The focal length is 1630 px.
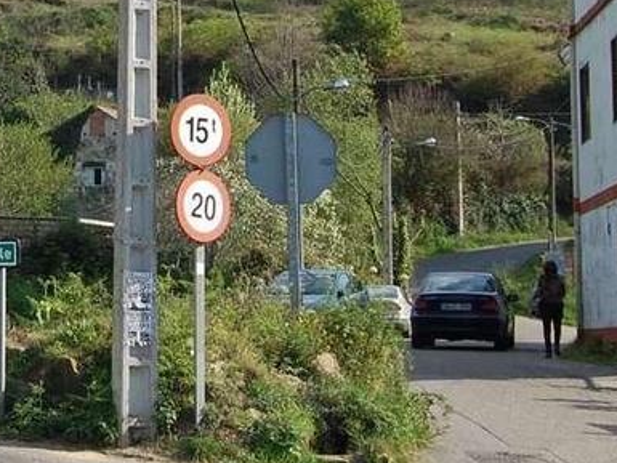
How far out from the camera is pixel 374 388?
14150mm

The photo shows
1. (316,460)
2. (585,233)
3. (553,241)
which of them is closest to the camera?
(316,460)

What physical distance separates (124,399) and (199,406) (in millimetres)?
606

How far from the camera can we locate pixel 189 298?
48.1 ft

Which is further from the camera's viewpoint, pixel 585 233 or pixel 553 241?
pixel 553 241

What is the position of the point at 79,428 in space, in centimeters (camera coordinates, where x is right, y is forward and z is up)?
(-187, 1338, -161)

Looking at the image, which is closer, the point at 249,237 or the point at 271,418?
the point at 271,418

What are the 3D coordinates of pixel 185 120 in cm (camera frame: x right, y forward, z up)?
(-98, 1295, 88)

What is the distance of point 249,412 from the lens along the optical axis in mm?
13361

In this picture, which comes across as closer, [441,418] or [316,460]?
[316,460]

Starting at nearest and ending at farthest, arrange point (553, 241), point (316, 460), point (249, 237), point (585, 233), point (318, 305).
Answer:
point (316, 460)
point (318, 305)
point (585, 233)
point (249, 237)
point (553, 241)

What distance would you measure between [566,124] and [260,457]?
212 ft

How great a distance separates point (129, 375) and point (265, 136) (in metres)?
2.70

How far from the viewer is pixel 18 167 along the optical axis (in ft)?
181

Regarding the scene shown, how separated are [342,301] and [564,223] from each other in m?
59.4

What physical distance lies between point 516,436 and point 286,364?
2.84 m

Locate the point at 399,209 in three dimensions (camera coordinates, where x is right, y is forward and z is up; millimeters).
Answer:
(3807, 67960, 935)

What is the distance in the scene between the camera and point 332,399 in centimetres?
1359

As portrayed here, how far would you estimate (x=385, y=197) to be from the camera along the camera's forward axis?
51.7 meters

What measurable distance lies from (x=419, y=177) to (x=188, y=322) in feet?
191

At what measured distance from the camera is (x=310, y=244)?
154ft

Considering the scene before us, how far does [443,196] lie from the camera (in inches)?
2856

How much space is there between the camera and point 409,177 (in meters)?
71.9
